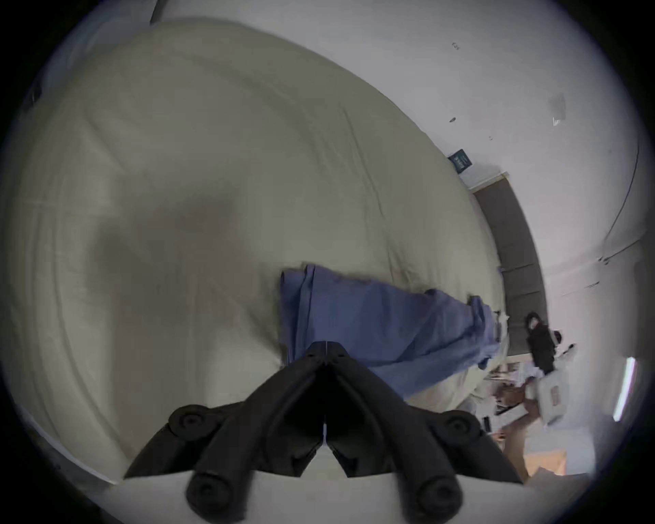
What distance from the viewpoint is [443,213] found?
42.2 centimetres

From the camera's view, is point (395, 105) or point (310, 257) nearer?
point (310, 257)

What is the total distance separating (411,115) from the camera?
74.5 cm

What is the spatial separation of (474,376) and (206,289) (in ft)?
2.149

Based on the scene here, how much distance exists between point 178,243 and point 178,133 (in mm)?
110

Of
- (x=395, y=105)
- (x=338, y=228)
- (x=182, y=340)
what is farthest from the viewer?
(x=395, y=105)

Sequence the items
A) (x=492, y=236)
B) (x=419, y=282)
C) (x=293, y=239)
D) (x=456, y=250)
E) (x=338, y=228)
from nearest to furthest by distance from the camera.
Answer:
(x=293, y=239)
(x=338, y=228)
(x=419, y=282)
(x=456, y=250)
(x=492, y=236)

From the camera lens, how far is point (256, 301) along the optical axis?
0.410 ft

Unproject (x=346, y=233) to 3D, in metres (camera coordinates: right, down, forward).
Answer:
(0.019, -0.029, 0.192)

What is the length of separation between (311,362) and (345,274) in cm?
10.5

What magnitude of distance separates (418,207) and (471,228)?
1.636ft

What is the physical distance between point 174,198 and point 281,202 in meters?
0.088

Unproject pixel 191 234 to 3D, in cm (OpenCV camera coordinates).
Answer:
(-9.2, -1.9, 10.8)

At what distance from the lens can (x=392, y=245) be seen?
236 mm

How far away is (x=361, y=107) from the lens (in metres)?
0.352

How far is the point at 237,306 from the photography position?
0.116m

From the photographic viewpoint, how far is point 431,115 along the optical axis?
71.9cm

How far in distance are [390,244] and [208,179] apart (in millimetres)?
208

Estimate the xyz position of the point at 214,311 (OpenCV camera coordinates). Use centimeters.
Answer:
(-7.2, 3.1, 10.7)

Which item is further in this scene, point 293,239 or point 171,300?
point 293,239

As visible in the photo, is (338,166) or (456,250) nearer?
(338,166)

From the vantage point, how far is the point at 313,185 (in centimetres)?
18.3

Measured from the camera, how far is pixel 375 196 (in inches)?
9.62
